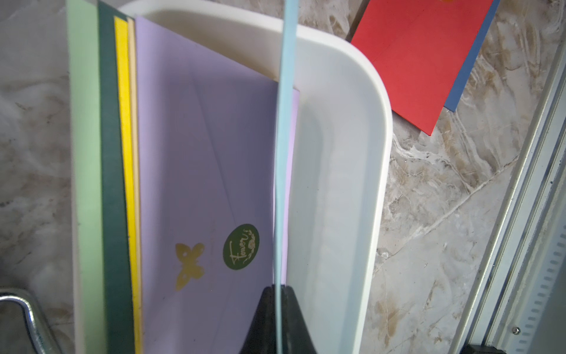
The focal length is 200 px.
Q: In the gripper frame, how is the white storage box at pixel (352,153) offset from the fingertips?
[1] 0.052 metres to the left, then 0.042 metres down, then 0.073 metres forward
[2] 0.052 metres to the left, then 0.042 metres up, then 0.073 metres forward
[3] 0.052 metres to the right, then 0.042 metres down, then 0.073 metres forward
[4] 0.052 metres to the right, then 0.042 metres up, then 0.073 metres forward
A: 4
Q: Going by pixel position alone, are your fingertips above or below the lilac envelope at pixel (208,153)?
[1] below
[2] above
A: 1
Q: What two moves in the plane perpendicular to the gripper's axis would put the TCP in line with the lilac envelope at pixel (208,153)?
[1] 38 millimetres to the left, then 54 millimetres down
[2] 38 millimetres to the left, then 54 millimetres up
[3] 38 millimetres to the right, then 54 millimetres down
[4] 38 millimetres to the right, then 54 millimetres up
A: 2
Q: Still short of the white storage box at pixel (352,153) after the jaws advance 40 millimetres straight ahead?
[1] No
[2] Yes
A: 2
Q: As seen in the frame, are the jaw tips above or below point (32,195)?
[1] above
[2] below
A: 2
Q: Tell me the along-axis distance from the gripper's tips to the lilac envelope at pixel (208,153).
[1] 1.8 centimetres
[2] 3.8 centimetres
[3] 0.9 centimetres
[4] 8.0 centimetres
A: 2
